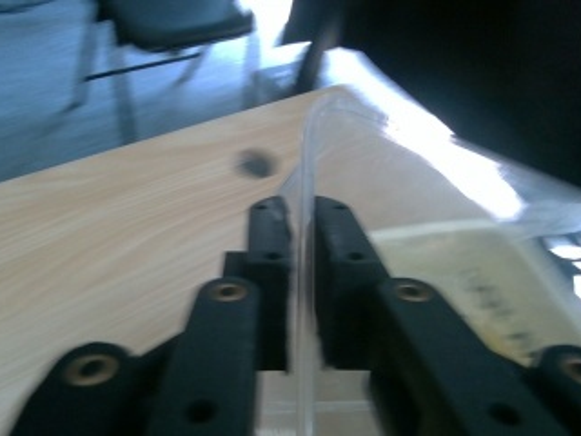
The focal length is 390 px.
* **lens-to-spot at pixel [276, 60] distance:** 1.70 metres.
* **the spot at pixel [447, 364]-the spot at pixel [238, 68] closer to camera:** The spot at pixel [447, 364].
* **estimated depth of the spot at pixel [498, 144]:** 1.31 metres.
